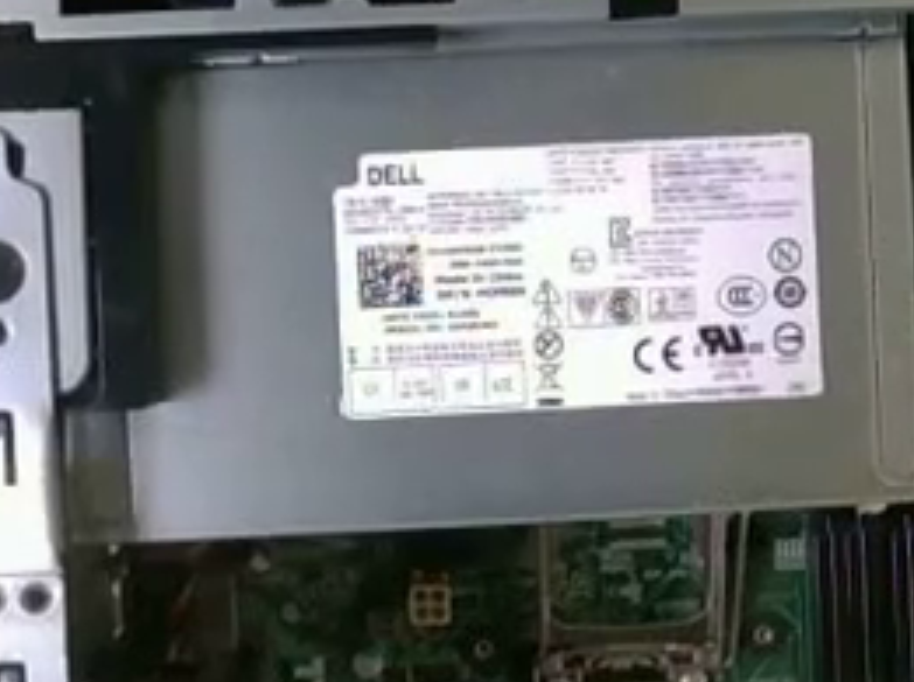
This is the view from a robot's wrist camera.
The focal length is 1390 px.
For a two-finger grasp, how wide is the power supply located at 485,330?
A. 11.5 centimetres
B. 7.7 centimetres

B

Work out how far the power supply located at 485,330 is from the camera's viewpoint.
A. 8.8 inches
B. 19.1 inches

A

